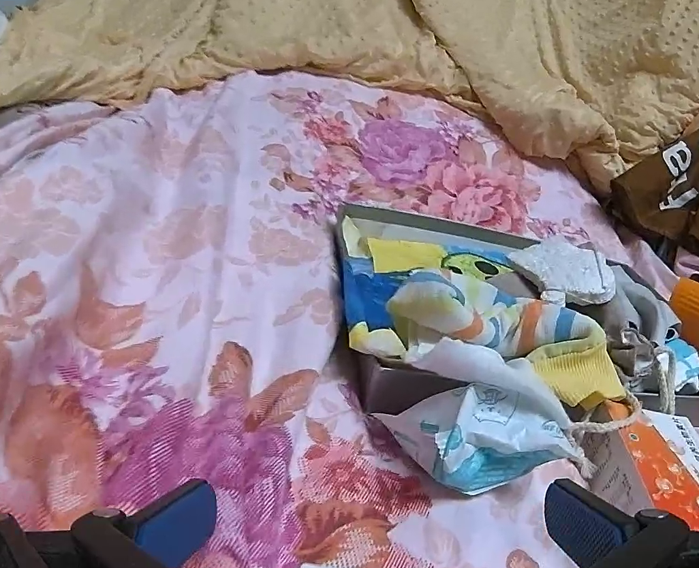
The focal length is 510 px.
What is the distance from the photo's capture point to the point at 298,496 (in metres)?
0.209

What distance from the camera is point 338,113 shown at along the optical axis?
1.986ft

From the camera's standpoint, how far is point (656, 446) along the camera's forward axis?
0.252m

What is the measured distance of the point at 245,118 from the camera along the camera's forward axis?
0.540 meters

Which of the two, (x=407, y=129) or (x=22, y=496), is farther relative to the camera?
(x=407, y=129)

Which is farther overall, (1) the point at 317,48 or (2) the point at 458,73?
(2) the point at 458,73

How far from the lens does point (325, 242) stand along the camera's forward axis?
42.9 cm

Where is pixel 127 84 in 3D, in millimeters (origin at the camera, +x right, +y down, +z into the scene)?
(-270, -252, 552)

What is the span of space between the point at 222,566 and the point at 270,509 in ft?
0.174

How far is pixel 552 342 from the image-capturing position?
285mm

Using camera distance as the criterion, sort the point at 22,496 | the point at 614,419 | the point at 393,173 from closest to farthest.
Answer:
the point at 22,496 < the point at 614,419 < the point at 393,173

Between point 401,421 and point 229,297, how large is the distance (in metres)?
0.141

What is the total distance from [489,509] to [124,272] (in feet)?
0.765

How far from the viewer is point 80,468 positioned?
14.9cm

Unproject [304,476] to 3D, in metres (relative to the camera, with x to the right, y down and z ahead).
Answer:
(-0.021, 0.087, 0.220)

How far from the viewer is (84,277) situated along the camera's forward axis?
0.203 meters

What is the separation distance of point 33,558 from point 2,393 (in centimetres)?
7.6

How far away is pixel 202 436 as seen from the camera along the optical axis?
0.190m

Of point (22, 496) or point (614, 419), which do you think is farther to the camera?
point (614, 419)

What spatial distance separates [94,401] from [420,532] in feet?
0.498

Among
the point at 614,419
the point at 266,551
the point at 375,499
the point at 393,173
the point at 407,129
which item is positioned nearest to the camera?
the point at 266,551

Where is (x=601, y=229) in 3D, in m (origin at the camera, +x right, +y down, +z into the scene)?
(0.349, -0.086, 0.651)

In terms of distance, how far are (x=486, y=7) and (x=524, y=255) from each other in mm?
622
